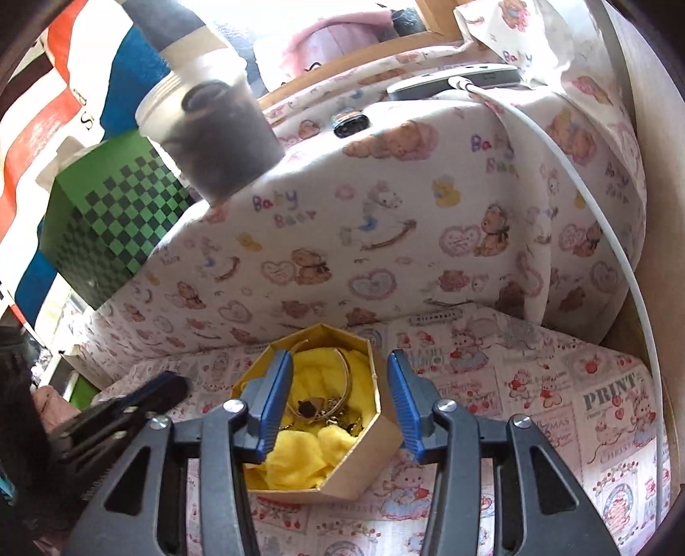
<question>What is the depth value of the printed cloth near (535, 385)? Don't use digits.</question>
<answer>thirteen centimetres</answer>
<question>Which sits further from the lens, the point at (414, 280) or the point at (374, 382)?</question>
<answer>the point at (414, 280)</answer>
<question>Compute the depth of the point at (492, 149) in camera coordinates. Don't use digits.</question>
<answer>eleven centimetres</answer>
<question>What is the distance between the camera and the point at (290, 105)? Don't use digits.</question>
<answer>twenty centimetres</answer>
<question>Distance, the point at (374, 382) to the printed cloth near (535, 385)? Don't use digits.</question>
<answer>eleven centimetres</answer>
<question>Work out how far the point at (414, 70) is from the camera's viewpoint. Don't use digits.</question>
<answer>sixteen centimetres</answer>
